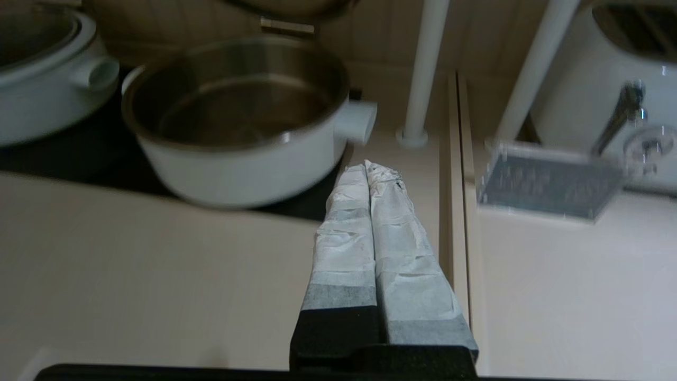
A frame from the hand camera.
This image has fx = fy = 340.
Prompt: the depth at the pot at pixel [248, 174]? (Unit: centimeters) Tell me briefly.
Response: The pot at pixel [248, 174] sits about 44.1 centimetres away.

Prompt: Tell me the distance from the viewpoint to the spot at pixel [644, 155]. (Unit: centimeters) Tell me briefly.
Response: Roughly 41.3 centimetres from the viewpoint.

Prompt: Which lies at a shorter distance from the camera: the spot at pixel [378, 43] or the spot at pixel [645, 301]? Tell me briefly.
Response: Pretty sure it's the spot at pixel [645, 301].

